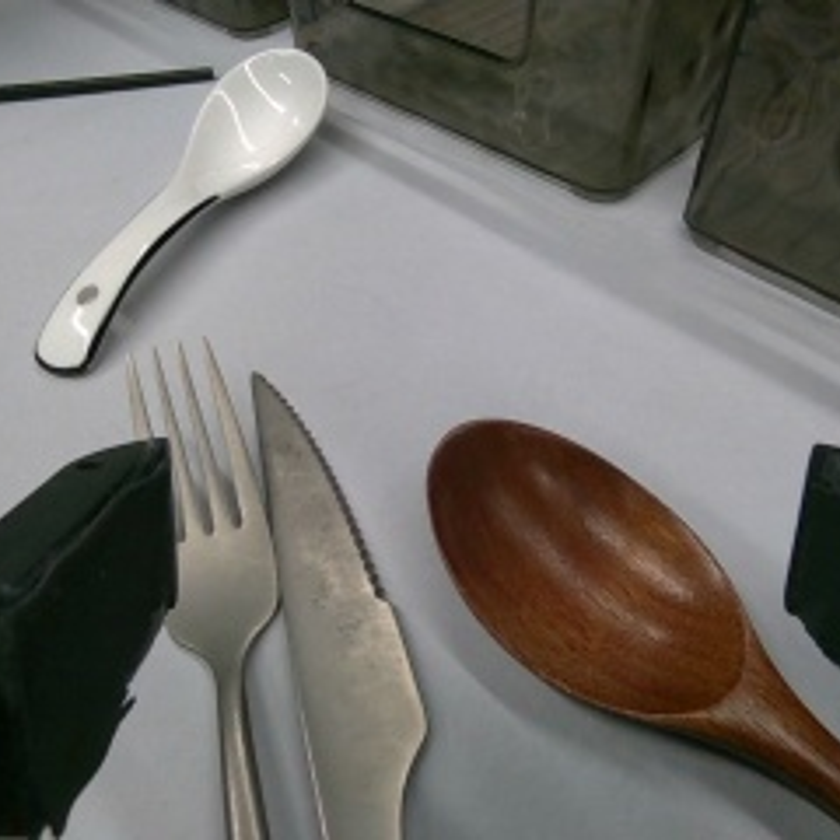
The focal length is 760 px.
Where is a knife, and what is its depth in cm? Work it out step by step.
Location: (341, 593)
Edges: (285, 614), (382, 597)
Size in pixels = sqrt((382 - 285)**2 + (614 - 597)**2) = 98 px
Physical size ~ 1.8 cm
Depth = focal length * physical size / size in pixels = 760 * 1.8 / 98 = 14.0 cm
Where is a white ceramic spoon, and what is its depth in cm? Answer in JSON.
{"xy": [190, 159], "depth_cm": 23.4}
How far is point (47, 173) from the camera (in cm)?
25.6
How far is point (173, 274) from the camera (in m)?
0.214
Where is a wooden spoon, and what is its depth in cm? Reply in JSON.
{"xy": [593, 579], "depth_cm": 13.3}
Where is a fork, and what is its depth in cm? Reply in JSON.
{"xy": [222, 561], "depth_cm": 15.1}
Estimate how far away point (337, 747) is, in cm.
12.7
